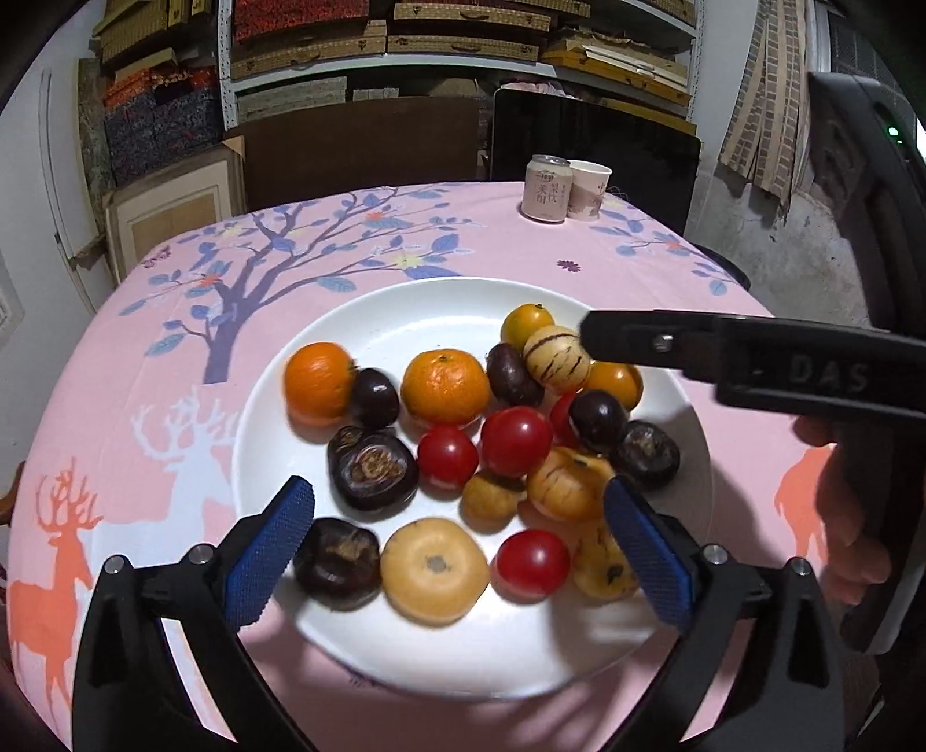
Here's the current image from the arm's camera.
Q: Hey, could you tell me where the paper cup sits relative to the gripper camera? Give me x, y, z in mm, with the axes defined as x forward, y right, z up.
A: (419, 186, 284)
